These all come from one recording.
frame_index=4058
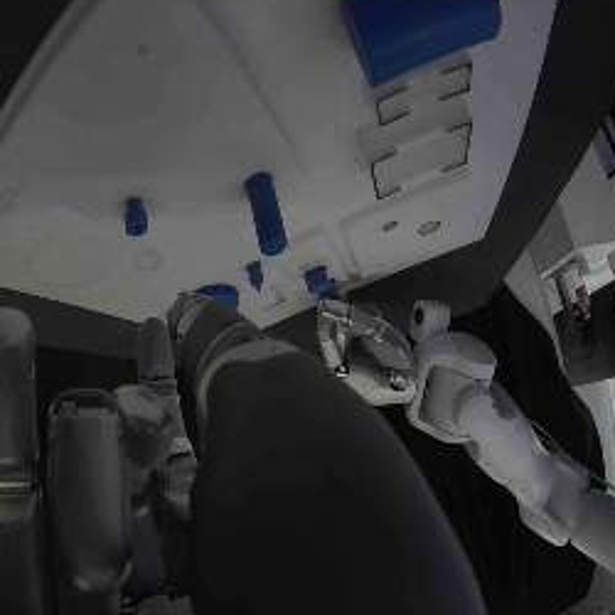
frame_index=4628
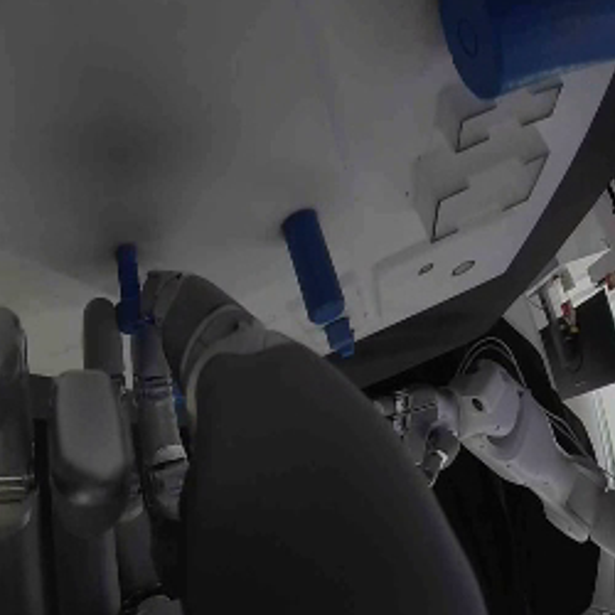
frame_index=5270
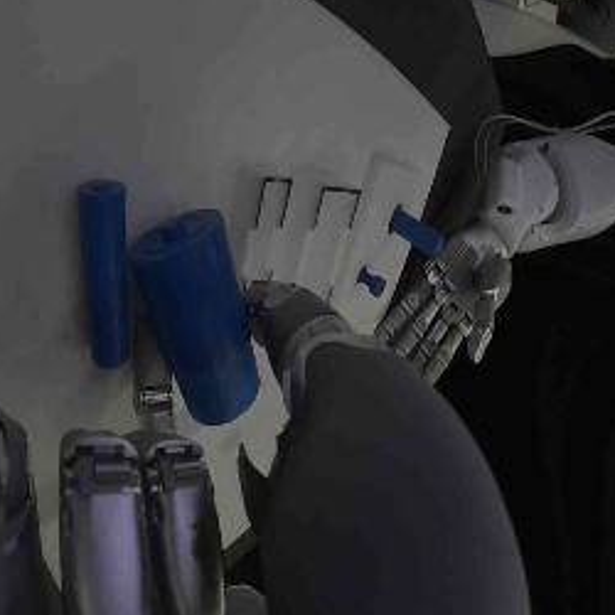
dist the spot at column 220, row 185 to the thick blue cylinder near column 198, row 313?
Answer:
About 4.9 centimetres, straight-line.
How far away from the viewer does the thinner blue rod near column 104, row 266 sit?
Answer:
I'd estimate 8.6 centimetres.
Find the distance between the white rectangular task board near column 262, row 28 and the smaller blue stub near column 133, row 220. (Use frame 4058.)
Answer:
Estimated: 9.8 centimetres.
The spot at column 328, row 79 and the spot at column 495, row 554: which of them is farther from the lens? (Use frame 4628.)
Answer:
I'd go with the spot at column 495, row 554.
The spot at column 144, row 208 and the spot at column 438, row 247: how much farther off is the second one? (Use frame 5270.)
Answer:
Around 15.0 centimetres deeper.
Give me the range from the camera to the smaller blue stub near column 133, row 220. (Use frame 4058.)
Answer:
15.9 centimetres.
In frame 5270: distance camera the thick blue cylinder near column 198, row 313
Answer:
The camera is 10.3 centimetres from the thick blue cylinder near column 198, row 313.
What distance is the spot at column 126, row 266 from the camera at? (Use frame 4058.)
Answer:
The camera is 23.2 centimetres from the spot at column 126, row 266.
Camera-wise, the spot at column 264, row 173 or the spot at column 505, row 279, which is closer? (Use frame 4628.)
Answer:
The spot at column 264, row 173 is nearer.
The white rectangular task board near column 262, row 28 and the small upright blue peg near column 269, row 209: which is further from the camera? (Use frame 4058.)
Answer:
The farther one is the small upright blue peg.
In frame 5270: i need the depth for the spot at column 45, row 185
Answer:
Maybe 7.3 centimetres.
